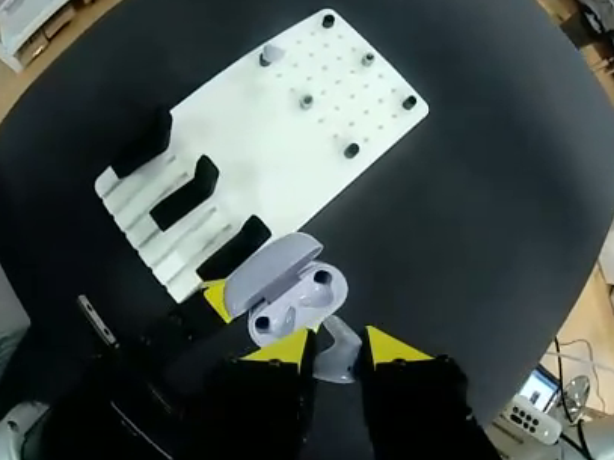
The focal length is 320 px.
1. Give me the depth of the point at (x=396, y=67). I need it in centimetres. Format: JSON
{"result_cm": 28.8}
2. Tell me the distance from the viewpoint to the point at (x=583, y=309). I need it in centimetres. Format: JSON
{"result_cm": 106.1}
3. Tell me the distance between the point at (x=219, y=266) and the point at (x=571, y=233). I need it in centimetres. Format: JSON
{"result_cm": 40.8}
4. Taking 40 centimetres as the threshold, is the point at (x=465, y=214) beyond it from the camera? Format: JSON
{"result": false}
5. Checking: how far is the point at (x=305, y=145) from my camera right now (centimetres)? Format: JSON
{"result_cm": 27.0}
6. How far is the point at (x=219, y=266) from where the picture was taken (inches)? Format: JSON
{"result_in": 9.1}
